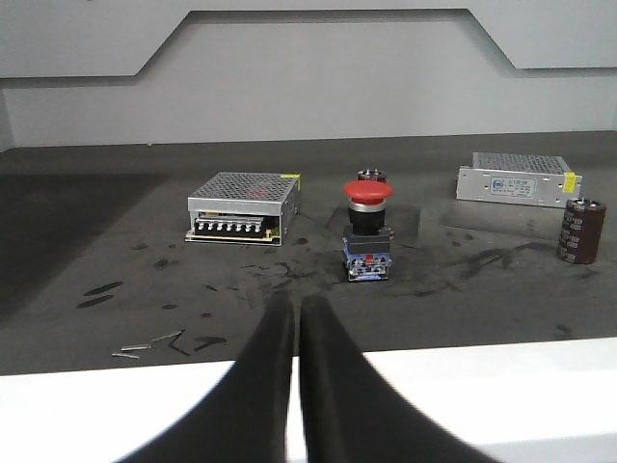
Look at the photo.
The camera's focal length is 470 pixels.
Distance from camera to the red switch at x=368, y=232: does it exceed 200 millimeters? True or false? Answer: True
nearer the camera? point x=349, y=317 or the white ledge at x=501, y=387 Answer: white ledge at x=501, y=387
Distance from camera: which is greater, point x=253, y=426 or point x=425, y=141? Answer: point x=425, y=141
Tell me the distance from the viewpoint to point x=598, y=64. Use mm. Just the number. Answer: 951
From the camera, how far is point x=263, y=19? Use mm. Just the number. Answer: 882
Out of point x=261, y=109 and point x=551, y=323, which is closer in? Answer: point x=551, y=323
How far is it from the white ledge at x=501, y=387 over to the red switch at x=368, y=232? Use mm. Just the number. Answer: 163
